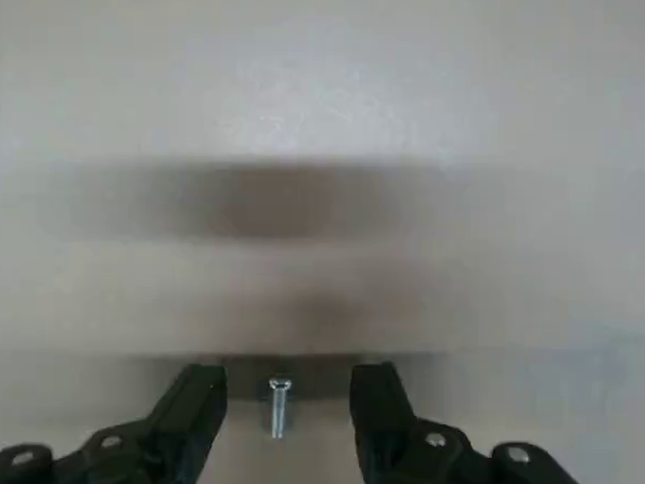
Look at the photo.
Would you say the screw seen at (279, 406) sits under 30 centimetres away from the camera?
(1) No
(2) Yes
(2) Yes
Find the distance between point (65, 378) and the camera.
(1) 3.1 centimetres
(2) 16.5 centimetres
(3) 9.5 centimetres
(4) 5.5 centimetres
(2) 16.5 centimetres
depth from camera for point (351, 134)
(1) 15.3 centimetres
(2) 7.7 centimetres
(1) 15.3 centimetres
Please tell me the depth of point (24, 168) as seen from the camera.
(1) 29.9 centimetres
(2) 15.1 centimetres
(2) 15.1 centimetres
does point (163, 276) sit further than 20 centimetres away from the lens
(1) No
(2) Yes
(1) No
